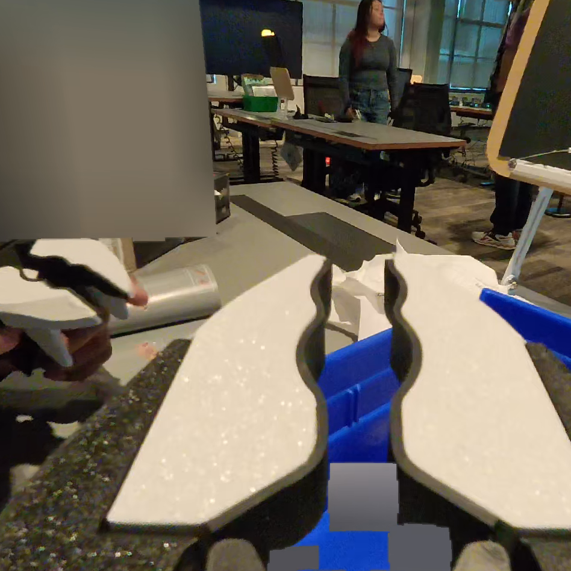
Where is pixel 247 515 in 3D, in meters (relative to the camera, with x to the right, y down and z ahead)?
(-0.005, 0.031, 0.066)

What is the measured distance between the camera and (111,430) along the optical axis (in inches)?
3.14

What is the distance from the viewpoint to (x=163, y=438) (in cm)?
7.8

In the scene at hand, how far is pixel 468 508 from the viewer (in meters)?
0.06

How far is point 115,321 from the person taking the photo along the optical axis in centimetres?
48.7

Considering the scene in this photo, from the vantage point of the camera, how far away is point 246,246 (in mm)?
753

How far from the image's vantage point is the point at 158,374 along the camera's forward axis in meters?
0.09

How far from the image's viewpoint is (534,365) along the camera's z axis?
8.3 centimetres

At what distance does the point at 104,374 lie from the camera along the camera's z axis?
0.43m

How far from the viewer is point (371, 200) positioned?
3.40 meters
